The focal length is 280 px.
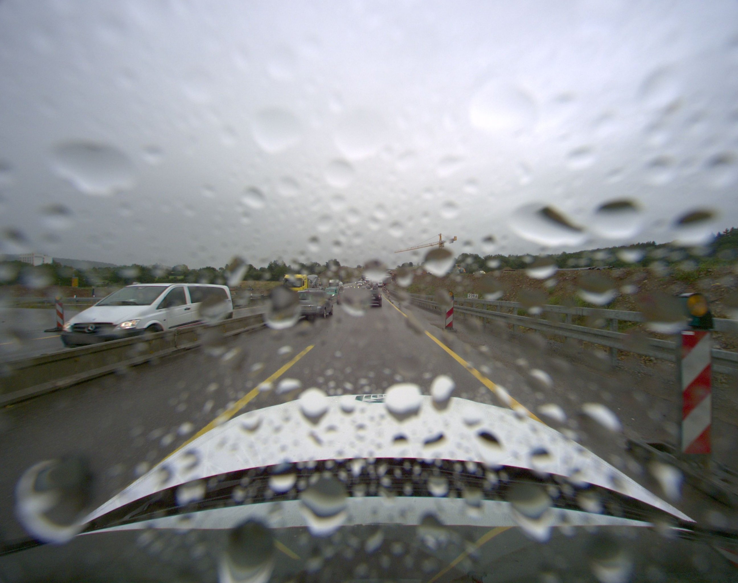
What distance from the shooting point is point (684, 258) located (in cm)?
1266

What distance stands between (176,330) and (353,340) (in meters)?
4.65

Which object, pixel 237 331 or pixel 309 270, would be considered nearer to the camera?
pixel 237 331

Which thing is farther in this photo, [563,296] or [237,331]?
[563,296]

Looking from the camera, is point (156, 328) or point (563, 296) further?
point (563, 296)

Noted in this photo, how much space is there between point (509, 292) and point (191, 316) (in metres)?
23.0

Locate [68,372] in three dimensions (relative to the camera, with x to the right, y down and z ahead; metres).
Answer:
(-5.01, 1.33, 4.52)

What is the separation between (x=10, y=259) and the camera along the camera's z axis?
70.0 ft

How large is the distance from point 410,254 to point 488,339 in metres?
22.1

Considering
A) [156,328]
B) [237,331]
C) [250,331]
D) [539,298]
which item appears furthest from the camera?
[539,298]

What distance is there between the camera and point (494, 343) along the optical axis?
312 inches

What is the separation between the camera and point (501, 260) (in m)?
13.9

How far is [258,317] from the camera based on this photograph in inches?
472

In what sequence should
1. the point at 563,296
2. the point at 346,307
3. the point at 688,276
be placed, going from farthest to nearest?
1. the point at 346,307
2. the point at 563,296
3. the point at 688,276

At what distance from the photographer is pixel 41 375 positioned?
4.18m

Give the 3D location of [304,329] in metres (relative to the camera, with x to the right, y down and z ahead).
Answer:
(-3.57, 2.01, 14.12)

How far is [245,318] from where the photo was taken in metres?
10.7

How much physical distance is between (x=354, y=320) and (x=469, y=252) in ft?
22.8

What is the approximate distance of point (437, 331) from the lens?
34.7 ft

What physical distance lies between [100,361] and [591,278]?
21758 mm

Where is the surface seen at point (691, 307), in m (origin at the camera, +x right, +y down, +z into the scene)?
(11.33, 0.63, 9.85)

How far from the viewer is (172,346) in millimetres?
6795

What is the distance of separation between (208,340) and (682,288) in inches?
692
